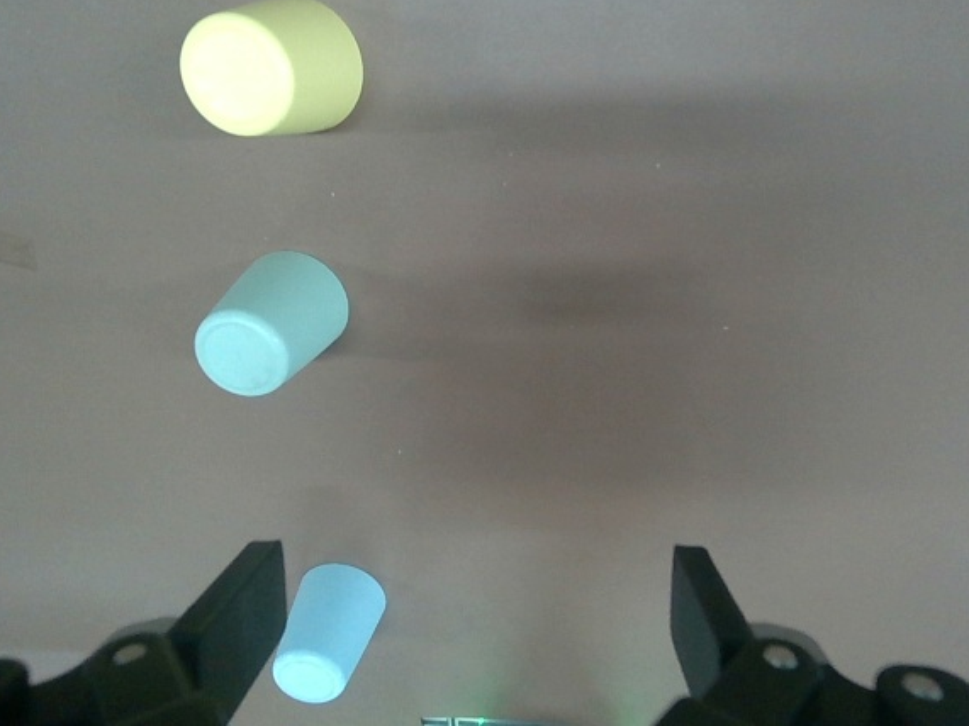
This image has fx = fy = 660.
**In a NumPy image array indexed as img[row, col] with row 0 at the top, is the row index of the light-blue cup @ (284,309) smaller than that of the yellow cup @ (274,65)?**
No

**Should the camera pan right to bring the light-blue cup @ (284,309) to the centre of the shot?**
No

